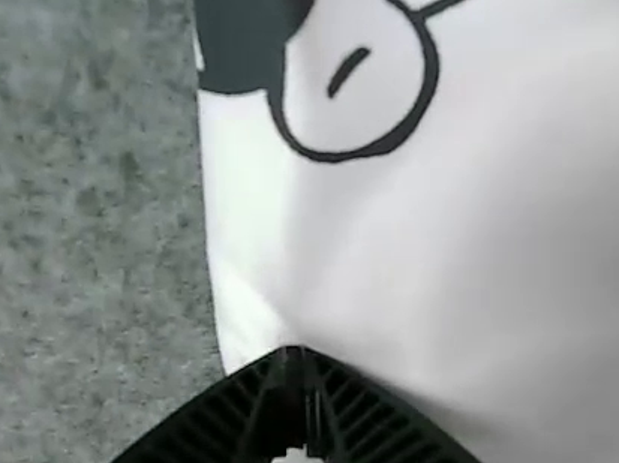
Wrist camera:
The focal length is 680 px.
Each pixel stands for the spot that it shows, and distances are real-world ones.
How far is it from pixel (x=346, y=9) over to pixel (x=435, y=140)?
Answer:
2.5 cm.
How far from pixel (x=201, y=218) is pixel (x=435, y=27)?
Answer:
5.7 cm.
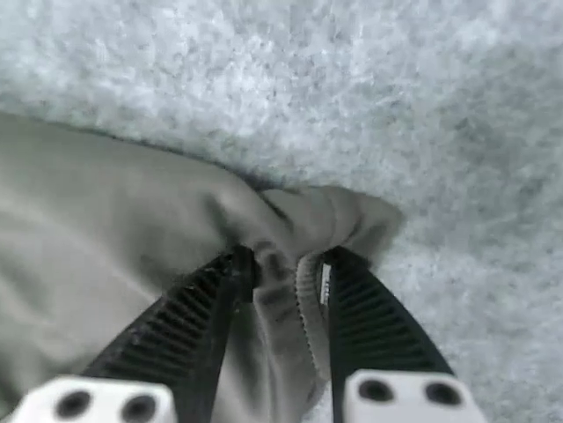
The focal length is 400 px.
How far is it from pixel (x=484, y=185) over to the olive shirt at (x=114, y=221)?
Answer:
10.1 cm.
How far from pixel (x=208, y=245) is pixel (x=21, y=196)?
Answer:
5.3 cm.
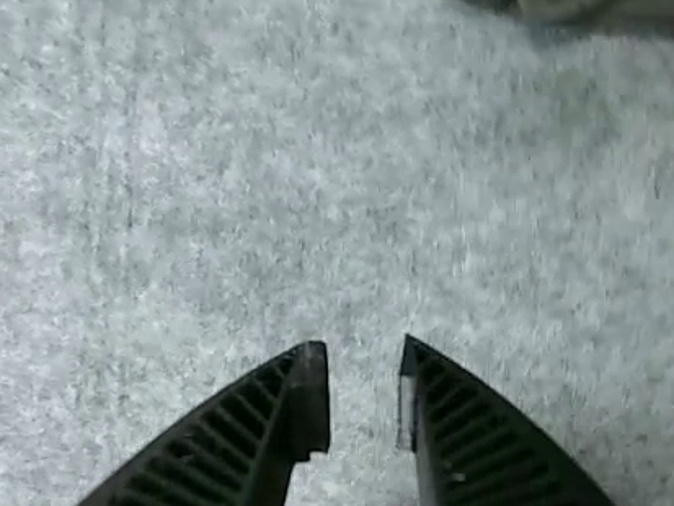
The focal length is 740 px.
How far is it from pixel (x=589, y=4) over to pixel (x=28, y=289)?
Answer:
16.9 cm.
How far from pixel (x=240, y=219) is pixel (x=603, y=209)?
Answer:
9.8 cm.
